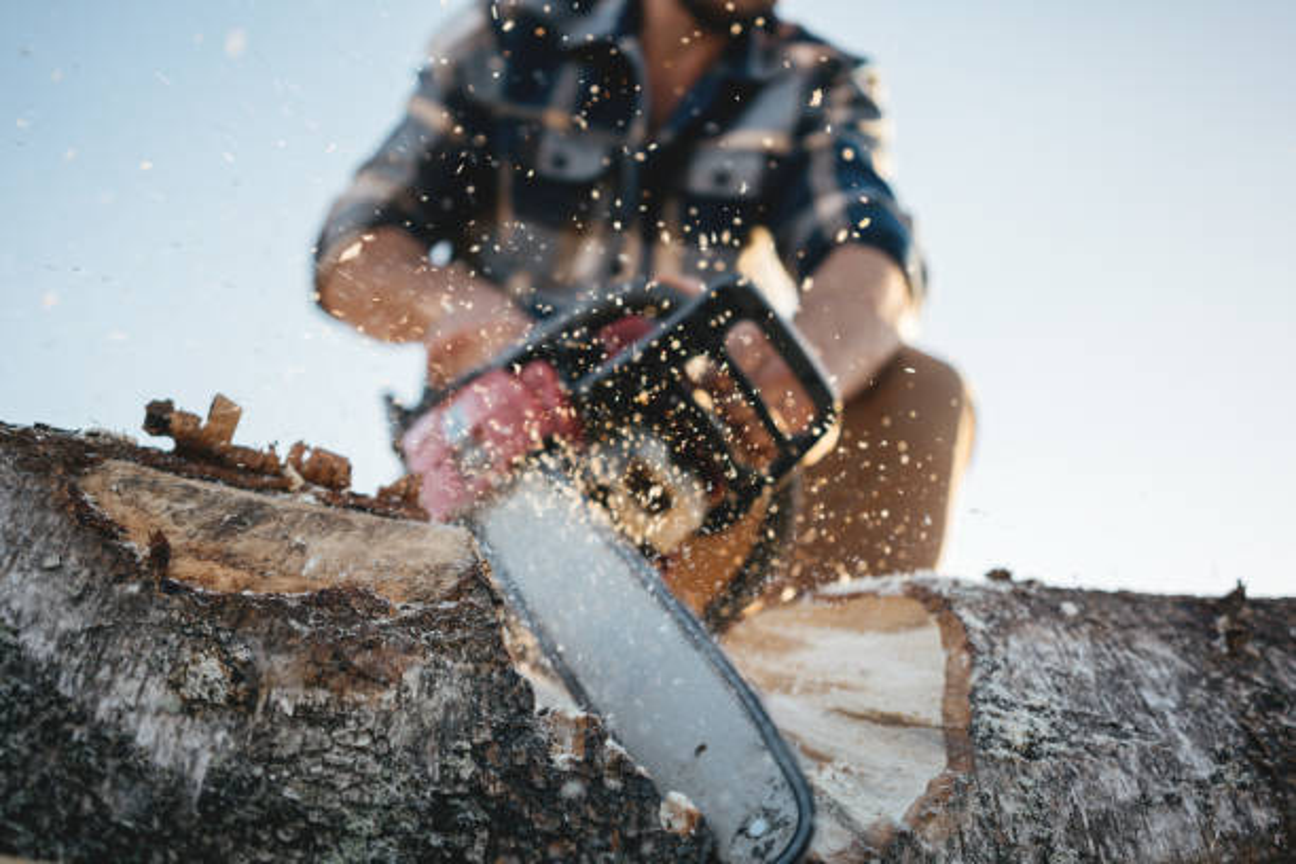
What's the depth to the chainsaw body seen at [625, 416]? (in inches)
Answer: 18.3
